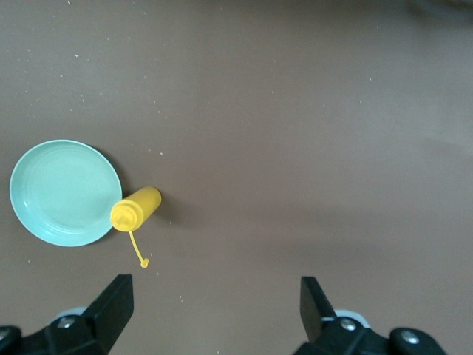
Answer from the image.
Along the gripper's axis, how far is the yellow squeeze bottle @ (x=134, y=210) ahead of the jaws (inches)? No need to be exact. 10 in
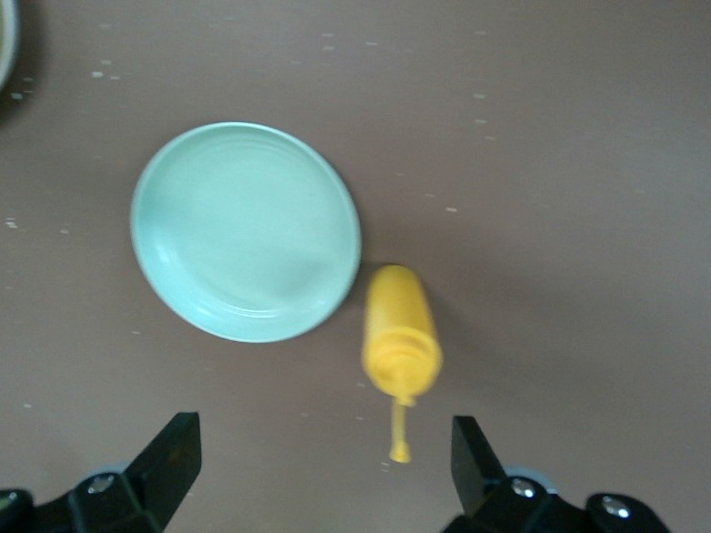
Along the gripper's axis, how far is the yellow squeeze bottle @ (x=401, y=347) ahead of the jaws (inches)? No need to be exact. 4 in
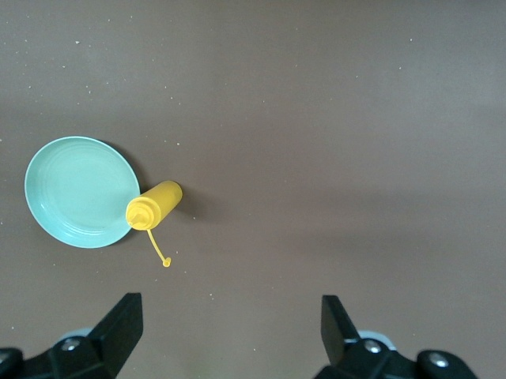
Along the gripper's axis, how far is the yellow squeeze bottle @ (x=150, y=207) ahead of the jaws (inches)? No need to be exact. 10 in
